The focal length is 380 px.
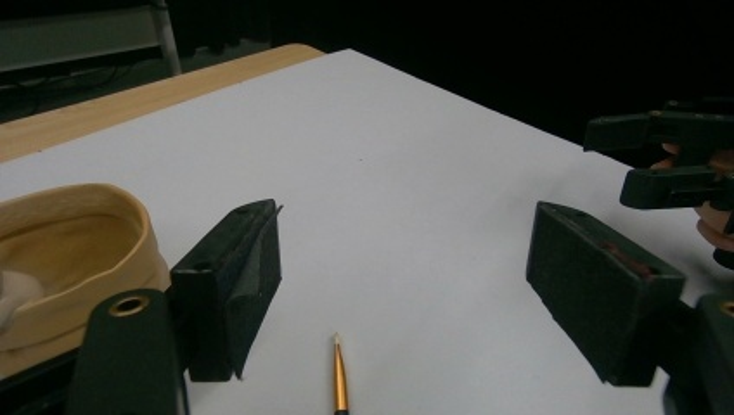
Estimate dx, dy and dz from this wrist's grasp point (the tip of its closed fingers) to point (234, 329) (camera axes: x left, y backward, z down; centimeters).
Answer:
(3.5, 4.3, 1.5)

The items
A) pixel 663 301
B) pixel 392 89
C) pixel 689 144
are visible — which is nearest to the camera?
pixel 663 301

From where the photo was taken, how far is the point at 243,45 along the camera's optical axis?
7.172ft

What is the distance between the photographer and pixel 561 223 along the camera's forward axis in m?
0.09

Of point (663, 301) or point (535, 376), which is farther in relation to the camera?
point (535, 376)

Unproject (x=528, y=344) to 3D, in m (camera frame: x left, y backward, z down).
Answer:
(-0.101, -0.233, 0.085)

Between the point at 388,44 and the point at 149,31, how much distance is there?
1.08 meters

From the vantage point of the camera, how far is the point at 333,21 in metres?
1.04

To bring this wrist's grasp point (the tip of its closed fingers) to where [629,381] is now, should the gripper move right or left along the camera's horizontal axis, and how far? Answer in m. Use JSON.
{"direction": "right", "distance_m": 0.040}

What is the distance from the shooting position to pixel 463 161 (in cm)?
37.3

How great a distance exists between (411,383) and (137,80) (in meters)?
2.02

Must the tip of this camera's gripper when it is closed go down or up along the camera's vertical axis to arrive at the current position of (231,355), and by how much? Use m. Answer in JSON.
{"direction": "down", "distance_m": 0.020}

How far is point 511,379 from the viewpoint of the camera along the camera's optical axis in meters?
0.21

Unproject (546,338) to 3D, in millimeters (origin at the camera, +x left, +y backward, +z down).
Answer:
(-114, -238, 83)

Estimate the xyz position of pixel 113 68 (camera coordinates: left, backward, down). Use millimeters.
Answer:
(1239, -1817, -683)

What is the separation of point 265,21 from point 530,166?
226.0cm

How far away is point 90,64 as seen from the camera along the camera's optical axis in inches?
67.40

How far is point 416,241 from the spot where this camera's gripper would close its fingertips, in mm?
175

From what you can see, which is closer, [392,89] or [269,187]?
[269,187]

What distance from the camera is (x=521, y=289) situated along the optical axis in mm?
264

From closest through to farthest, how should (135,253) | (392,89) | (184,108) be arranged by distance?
(135,253), (184,108), (392,89)

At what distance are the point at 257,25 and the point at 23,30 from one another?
3.989ft

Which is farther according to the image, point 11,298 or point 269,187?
point 269,187

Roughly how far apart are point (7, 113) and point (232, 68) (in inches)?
61.13

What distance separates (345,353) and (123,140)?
0.894 feet

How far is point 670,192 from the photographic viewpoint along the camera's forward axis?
202mm

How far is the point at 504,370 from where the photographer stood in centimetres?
21.9
